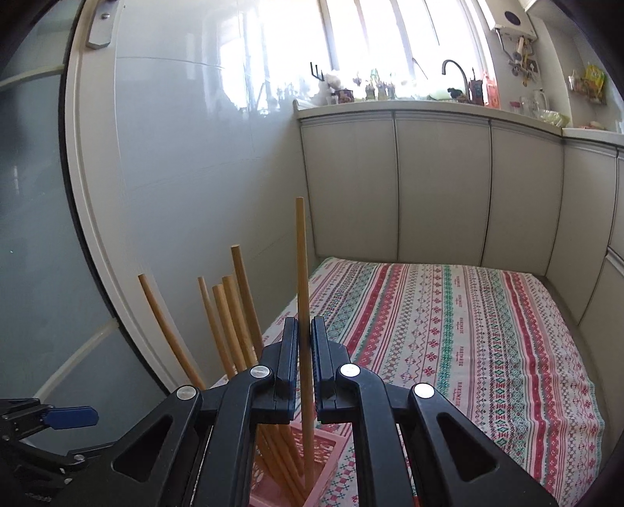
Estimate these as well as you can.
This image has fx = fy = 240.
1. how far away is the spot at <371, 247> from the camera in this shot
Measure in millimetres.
1063 millimetres
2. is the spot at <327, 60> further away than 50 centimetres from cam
yes
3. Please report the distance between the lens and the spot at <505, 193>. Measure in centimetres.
68.3 centimetres
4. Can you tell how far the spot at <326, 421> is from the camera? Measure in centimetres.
6.6 centimetres
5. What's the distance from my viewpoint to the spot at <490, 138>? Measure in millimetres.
618 millimetres
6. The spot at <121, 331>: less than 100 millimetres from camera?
no
